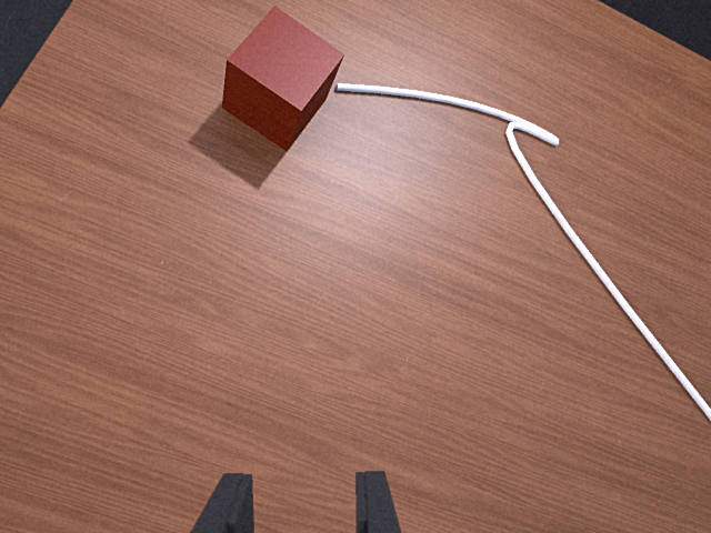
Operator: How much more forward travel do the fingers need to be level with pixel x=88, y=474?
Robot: 18.7 cm
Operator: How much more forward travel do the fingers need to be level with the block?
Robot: 26.0 cm
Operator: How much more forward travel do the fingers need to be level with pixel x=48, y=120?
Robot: 26.6 cm
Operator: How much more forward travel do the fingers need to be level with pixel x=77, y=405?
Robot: 20.0 cm
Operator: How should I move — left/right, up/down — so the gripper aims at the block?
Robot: 3.4 cm to the left, 13.6 cm up
